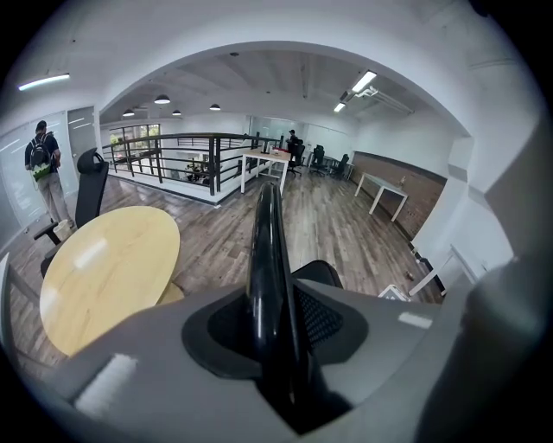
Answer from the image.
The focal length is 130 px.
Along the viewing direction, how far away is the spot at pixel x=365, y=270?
125cm
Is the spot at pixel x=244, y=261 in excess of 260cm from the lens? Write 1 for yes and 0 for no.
0
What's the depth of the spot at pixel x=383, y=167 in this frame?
316cm
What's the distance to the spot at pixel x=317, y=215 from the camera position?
214cm
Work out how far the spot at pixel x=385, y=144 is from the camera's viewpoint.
301cm
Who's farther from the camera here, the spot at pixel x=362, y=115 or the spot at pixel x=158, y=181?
the spot at pixel x=362, y=115
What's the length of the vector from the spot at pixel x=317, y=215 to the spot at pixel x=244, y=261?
149cm
